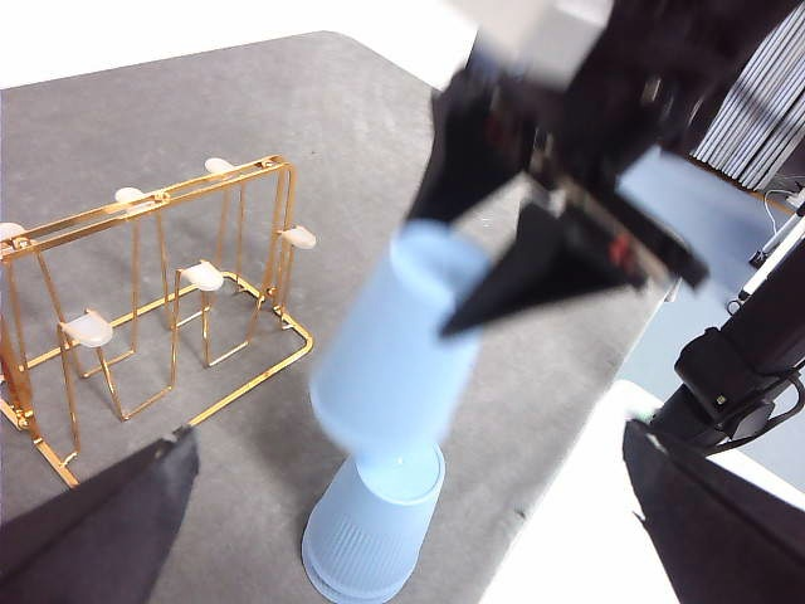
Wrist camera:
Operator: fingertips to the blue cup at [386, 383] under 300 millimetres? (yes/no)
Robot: yes
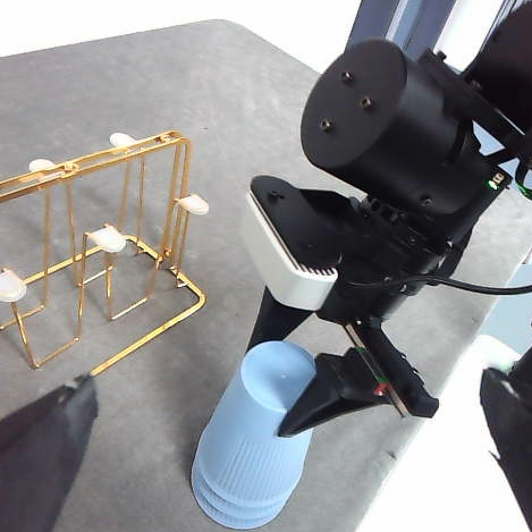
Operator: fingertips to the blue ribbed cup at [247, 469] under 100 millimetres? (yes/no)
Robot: no
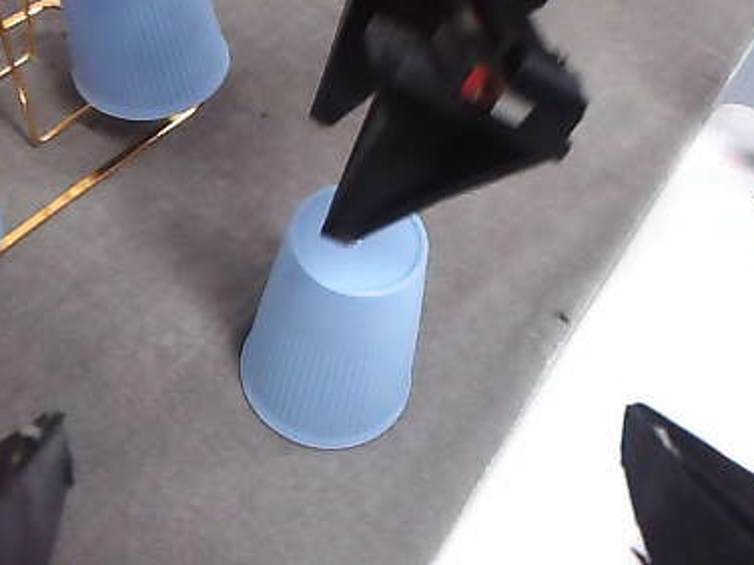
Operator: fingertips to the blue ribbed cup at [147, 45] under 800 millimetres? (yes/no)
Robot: yes
